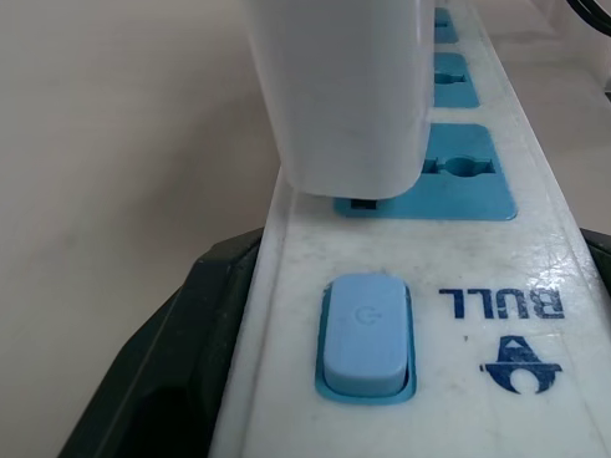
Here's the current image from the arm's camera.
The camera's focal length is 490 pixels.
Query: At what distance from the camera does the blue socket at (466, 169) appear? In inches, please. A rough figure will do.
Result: 4 inches
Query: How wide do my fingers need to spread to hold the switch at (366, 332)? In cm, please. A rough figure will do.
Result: 1 centimeter
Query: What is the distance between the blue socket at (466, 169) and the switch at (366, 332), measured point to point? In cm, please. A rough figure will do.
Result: 5 centimeters
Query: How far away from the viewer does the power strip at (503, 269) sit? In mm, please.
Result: 77 millimeters
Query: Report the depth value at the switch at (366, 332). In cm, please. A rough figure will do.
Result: 7 centimeters
